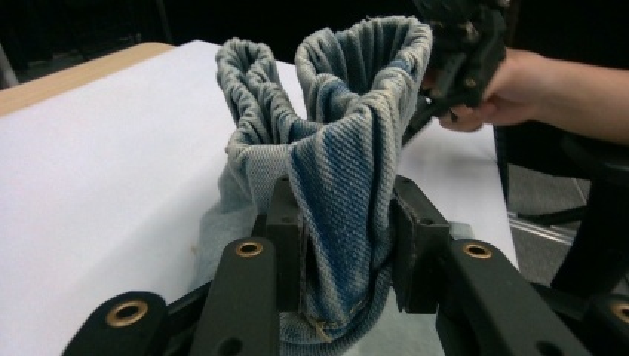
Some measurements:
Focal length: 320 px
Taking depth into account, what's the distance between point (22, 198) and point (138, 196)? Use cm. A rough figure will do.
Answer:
8
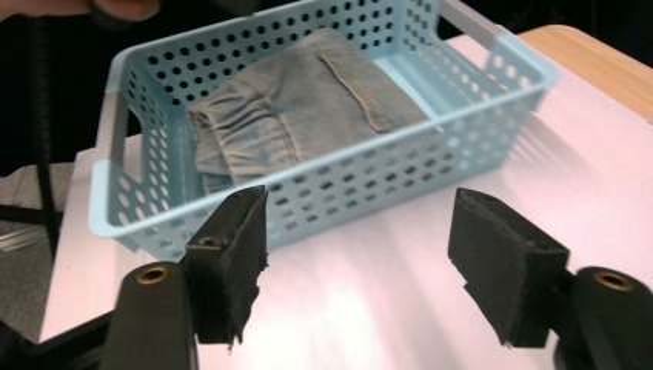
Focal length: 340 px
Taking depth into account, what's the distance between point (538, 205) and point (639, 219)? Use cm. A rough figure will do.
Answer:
6
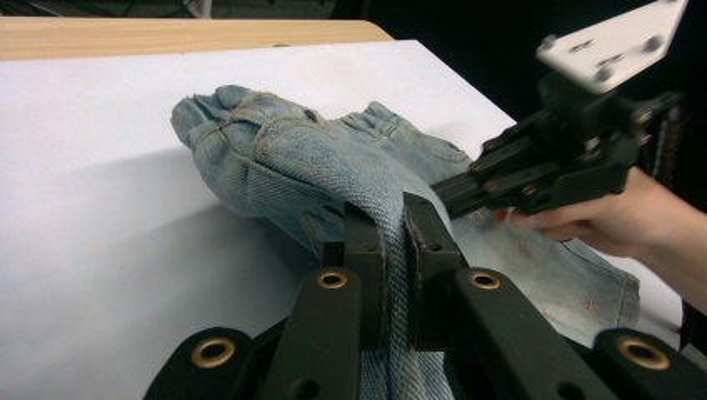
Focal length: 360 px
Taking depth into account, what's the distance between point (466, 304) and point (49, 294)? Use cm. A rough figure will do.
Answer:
21
